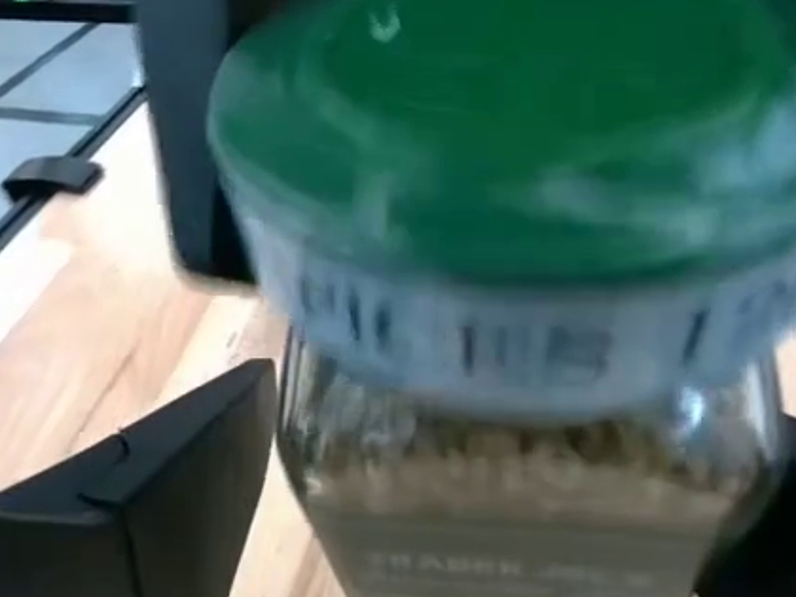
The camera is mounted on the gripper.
From the fingertips, the distance to the spice jar at (554, 133) comes to 6.8 cm.
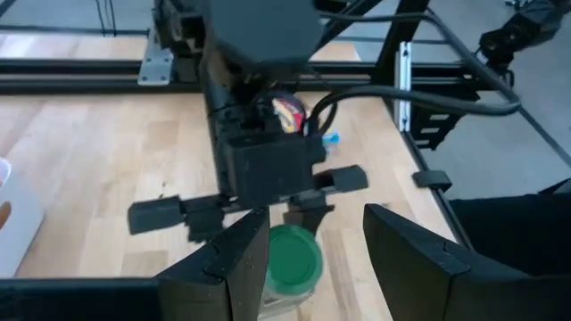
From the fingertips, the distance to the green lid comes to 8.0 cm.
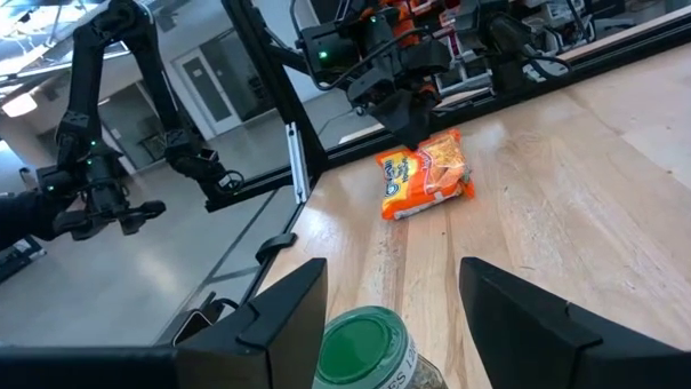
From the fingertips, the distance to the ramen packet comes to 33.1 cm.
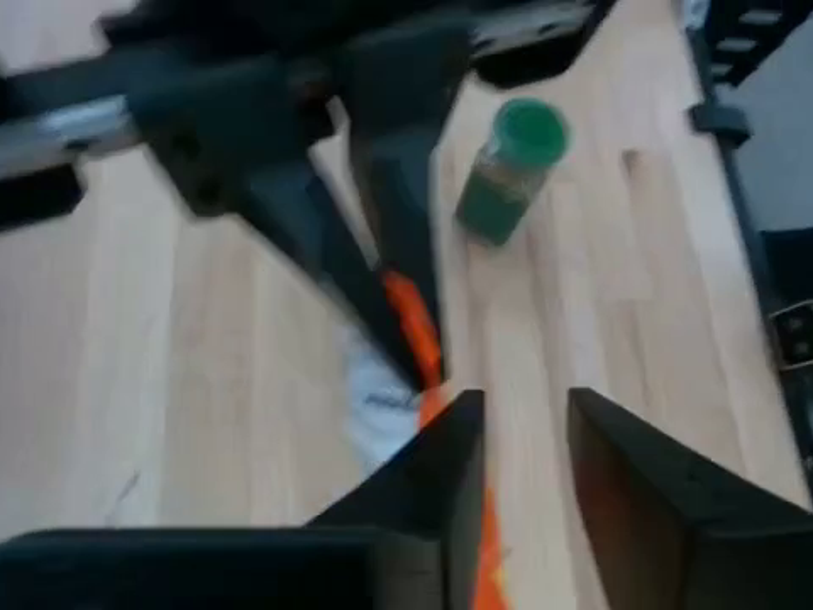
From the fingertips, the distance to the green lid comes to 23.1 cm.
